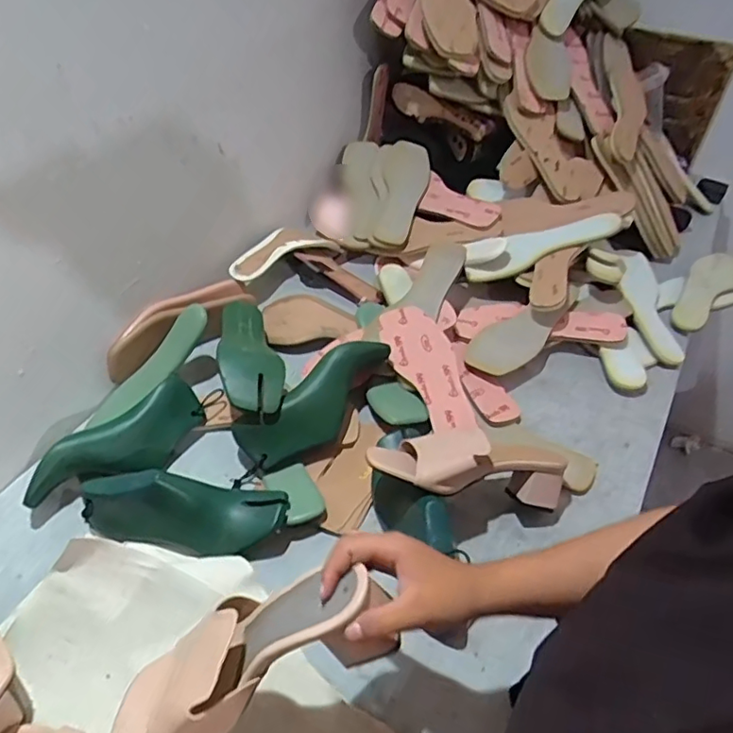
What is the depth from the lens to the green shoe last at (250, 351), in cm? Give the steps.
Opposite edges: (233, 302), (264, 414)
Physical span across the view ≈ 15.6 cm
Apparent span = sqrt((264 - 233)^2 + (414 - 302)^2) = 116 px
Focal length ≈ 580 px
Depth = focal length * physical span / apparent span = 580 * 15.6 / 116 = 78.0 cm
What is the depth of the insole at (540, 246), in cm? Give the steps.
Opposite edges: (465, 275), (616, 213)
Physical span across the view ≈ 25.3 cm
Apparent span = sqrt((616 - 465)^2 + (275 - 213)^2) = 163 px
Depth = focal length * physical span / apparent span = 580 * 25.3 / 163 = 90.0 cm
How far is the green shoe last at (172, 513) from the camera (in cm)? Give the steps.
Opposite edges: (80, 487), (282, 525)
Physical span across the view ≈ 23.0 cm
Apparent span = sqrt((282 - 80)^2 + (525 - 487)^2) = 206 px
Depth = focal length * physical span / apparent span = 580 * 23.0 / 206 = 64.8 cm
